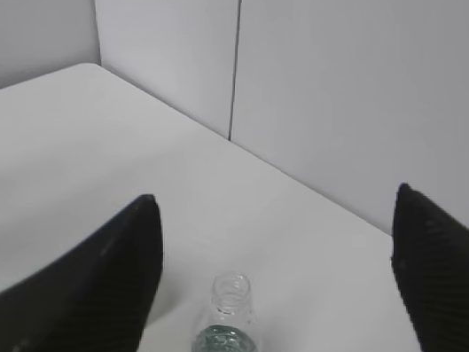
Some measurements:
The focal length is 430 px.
Do I correct left or right to get aligned with the bottle? -> Left.
What's the approach distance from the fingertips to the bottle? -> ~14.9 centimetres.
